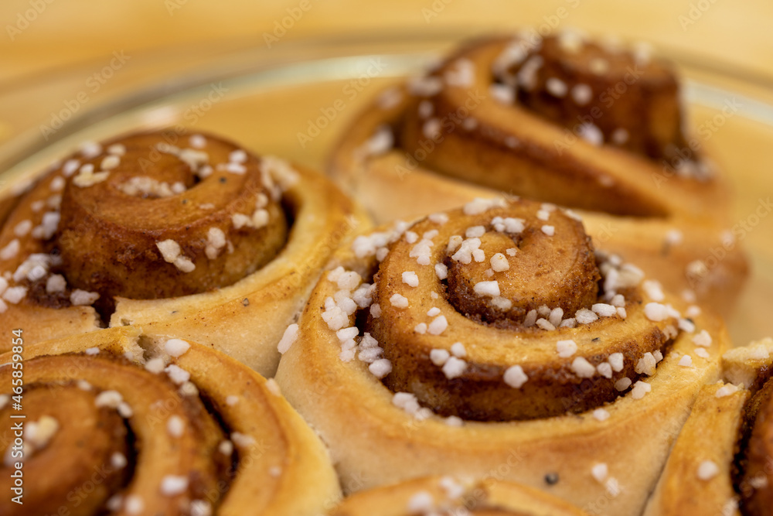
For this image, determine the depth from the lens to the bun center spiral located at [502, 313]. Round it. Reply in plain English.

It's about 18 centimeters away.

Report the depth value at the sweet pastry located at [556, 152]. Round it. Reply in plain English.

Somewhere near 23 centimeters.

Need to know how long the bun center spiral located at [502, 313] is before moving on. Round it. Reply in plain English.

Maybe 6 centimeters.

